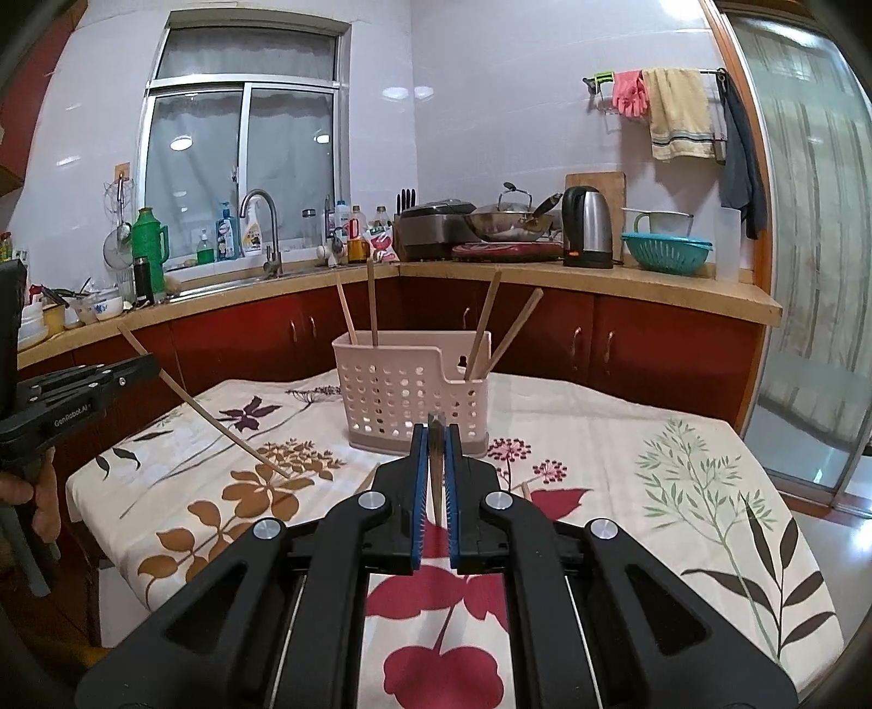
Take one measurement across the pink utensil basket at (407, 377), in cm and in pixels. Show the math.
True size ≈ 17.9 cm
Edges: (341, 392), (487, 393)
Size in pixels = √((487 − 341)² + (393 − 392)²) = 146 px
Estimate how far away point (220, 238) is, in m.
1.18
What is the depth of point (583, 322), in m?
0.70
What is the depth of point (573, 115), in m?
1.03
